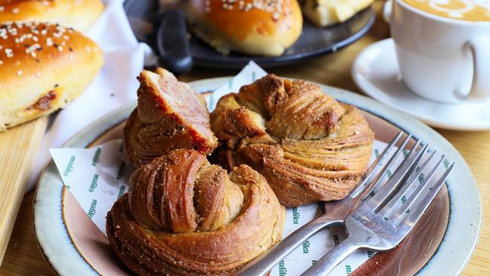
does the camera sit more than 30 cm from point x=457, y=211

Yes.

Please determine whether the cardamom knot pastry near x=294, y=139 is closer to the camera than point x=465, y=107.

Yes.

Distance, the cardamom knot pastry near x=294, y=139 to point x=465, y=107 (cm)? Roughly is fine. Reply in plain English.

The distance of the cardamom knot pastry near x=294, y=139 from point x=465, y=107 is about 18 cm.

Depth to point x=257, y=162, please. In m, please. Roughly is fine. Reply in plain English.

From the viewpoint of this photo, point x=257, y=162 is 0.44 m away.

